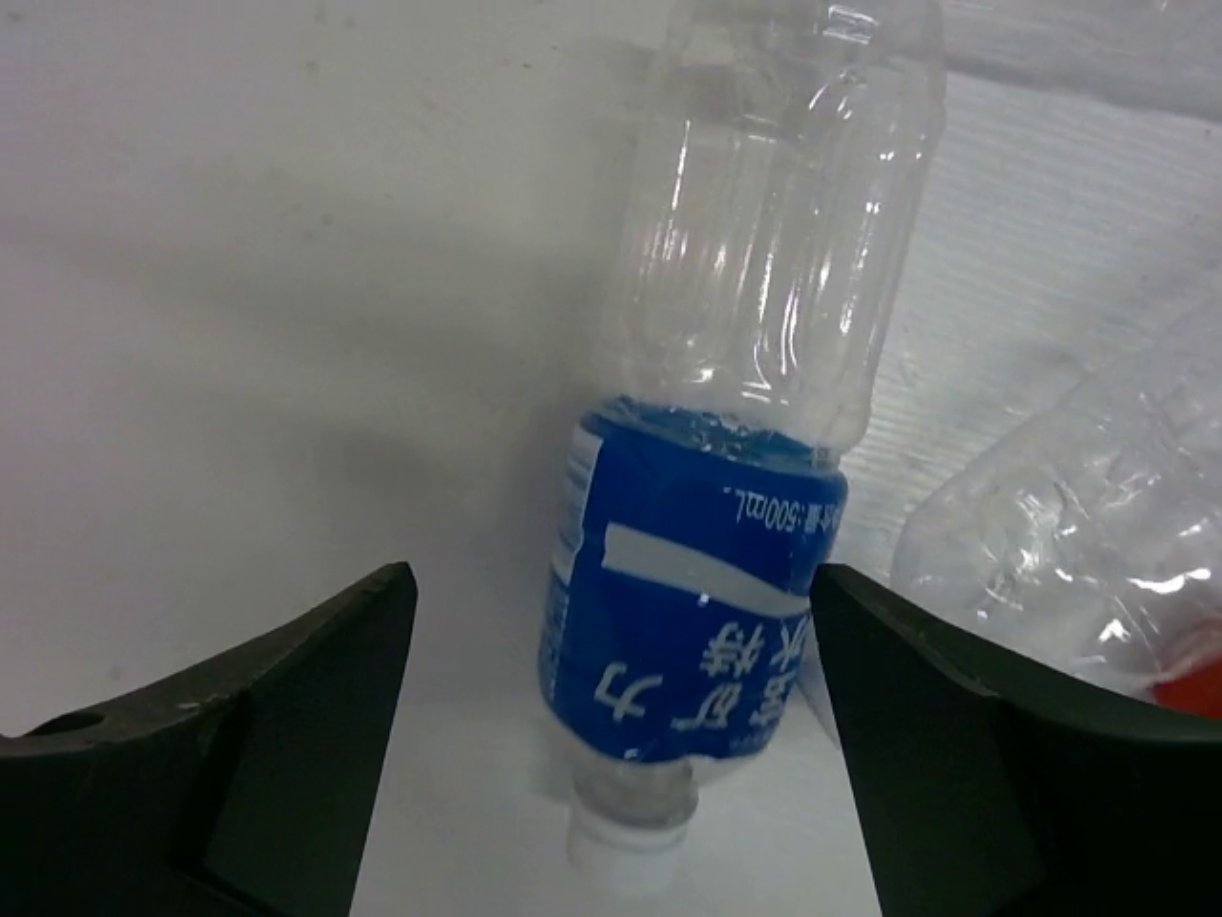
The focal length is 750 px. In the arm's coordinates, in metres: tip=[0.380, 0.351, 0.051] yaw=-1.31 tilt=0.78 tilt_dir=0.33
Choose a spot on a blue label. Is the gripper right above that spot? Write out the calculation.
Blue label: at (697, 530)
Where the gripper would land: (613, 572)
Gap right in the image ≈ 0.017 m
Gap up in the image ≈ 0.009 m
Image right, in the arm's axes = (cos(yaw), sin(yaw)) = (cos(-1.31), sin(-1.31)) = (0.258, -0.966)
Image up, in the arm's axes = (-sin(yaw), cos(yaw)) = (0.966, 0.258)
Move = gap right × image right + gap up × image up = 0.017 × (0.258, -0.966) + 0.009 × (0.966, 0.258) = (0.013, -0.014) m
Target = tip + move = (0.380, 0.351) + (0.013, -0.014) = (0.393, 0.337) m
Distance to move = √(0.013² + (-0.014)²) = 0.019 m
Lined up (within 0.02 m)? 0.019 < 0.02, so yes
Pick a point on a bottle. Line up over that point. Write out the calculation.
Bottle: at (795, 115)
Where the gripper would land: (613, 572)
Gap right in the image ≈ 0.046 m
Gap up in the image ≈ 0.116 m
Image right, in the arm's axes = (cos(yaw), sin(yaw)) = (cos(-1.31), sin(-1.31)) = (0.258, -0.966)
Image up, in the arm's axes = (-sin(yaw), cos(yaw)) = (0.966, 0.258)
Move = gap right × image right + gap up × image up = 0.046 × (0.258, -0.966) + 0.116 × (0.966, 0.258) = (0.124, -0.015) m
Target = tip + move = (0.380, 0.351) + (0.124, -0.015) = (0.504, 0.336) m
Distance to move = √(0.124² + (-0.015)²) = 0.125 m
Lined up before the move (within 0.02 m)? 0.125 ≥ 0.02, so no
